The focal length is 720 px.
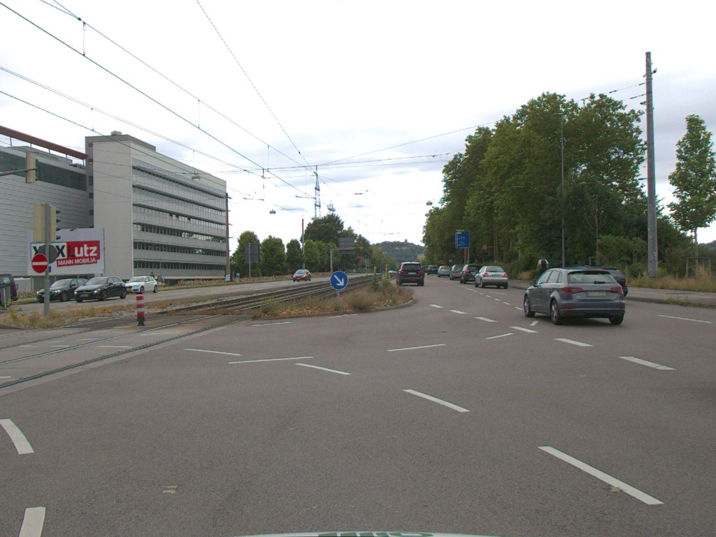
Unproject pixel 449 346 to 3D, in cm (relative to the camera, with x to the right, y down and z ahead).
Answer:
(169, 138, 1346)

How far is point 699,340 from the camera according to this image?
14.4 metres

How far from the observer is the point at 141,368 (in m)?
10.9

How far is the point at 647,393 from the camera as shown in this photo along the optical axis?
28.3 feet

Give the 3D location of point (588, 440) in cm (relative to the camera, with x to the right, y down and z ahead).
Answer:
(203, 145, 644)

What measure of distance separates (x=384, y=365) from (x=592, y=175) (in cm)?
4415

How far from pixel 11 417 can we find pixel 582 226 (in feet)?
159

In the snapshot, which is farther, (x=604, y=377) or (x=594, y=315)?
(x=594, y=315)

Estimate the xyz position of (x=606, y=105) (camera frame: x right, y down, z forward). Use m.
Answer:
(18.67, -11.68, 54.74)

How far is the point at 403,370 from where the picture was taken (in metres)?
10.6

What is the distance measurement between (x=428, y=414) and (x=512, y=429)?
3.45ft

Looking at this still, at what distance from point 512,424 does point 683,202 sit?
33579mm

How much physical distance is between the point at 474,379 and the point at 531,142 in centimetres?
5661

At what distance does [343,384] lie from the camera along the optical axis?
30.6ft

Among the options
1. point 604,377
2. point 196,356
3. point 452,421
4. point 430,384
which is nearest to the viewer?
point 452,421

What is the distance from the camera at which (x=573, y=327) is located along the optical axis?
17.4m

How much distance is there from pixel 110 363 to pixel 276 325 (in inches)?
293

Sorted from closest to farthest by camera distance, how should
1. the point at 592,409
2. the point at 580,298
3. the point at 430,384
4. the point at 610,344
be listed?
the point at 592,409
the point at 430,384
the point at 610,344
the point at 580,298

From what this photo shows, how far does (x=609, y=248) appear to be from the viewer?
46.8 metres

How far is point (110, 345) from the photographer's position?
562 inches

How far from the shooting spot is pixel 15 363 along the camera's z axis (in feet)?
38.8

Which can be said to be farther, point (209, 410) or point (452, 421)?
point (209, 410)

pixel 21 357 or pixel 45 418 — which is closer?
pixel 45 418
